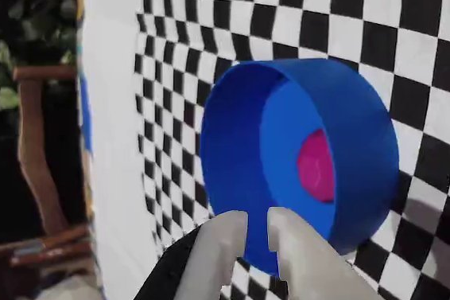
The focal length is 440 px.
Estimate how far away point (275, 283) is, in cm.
27.2
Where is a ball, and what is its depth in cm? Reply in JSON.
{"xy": [316, 165], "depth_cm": 20.4}
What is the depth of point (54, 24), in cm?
94.3
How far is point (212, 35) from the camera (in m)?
0.28
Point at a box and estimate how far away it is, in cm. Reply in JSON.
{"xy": [358, 130], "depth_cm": 16.3}
